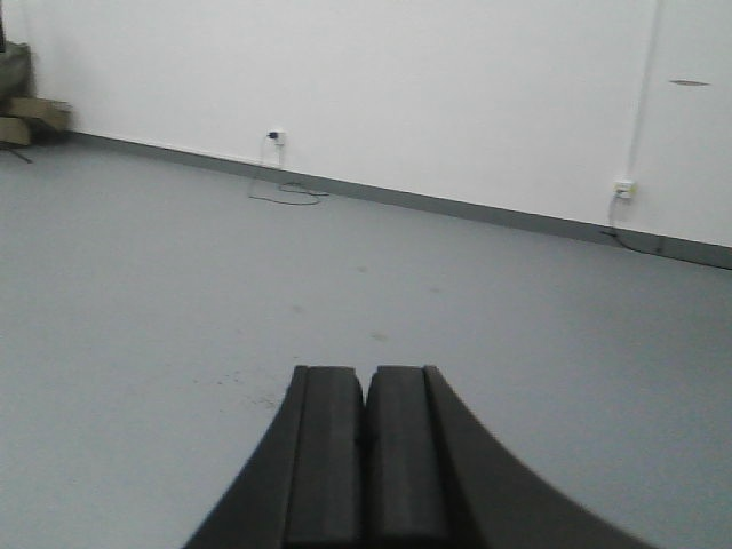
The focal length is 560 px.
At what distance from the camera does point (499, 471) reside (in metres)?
0.093

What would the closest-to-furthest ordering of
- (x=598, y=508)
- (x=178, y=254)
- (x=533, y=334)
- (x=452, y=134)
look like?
(x=598, y=508), (x=533, y=334), (x=178, y=254), (x=452, y=134)

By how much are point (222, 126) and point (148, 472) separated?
118.21 inches

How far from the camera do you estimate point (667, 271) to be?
8.922ft

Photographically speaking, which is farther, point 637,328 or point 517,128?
point 517,128

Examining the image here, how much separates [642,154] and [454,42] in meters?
1.143

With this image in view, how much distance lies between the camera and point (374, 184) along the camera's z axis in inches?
141.73

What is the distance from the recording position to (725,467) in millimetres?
1484

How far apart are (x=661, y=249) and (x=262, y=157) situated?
8.249 ft

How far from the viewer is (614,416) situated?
166.0cm

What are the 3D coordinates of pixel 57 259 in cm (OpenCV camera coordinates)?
(-134.9, 1.6, 252.2)

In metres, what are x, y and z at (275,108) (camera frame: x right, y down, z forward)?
(-0.583, -0.966, 3.719)

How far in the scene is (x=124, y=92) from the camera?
4.259 m

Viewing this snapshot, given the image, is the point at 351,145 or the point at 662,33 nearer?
the point at 662,33

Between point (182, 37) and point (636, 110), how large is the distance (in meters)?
2.864

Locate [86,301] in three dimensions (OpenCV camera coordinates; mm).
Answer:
(-1044, 173, 2150)

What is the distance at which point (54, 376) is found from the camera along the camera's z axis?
1699mm

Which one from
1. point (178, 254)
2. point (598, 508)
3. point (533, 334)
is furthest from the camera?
point (178, 254)

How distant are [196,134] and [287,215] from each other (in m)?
1.349

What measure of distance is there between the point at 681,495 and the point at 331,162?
2762 millimetres

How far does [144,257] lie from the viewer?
2.567 meters

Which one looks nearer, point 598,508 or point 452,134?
point 598,508

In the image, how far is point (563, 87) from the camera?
295.3 cm
